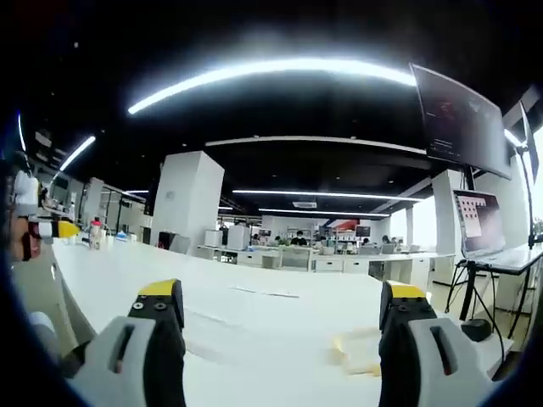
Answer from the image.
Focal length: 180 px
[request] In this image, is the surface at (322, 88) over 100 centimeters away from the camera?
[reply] yes
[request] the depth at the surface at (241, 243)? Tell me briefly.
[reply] Roughly 267 centimeters.
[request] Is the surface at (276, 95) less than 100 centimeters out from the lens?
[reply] no
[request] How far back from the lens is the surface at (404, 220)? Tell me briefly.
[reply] About 476 centimeters.
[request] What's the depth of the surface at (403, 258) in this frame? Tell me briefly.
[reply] Approximately 229 centimeters.
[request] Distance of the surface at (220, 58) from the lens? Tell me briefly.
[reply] Depth: 125 centimeters.
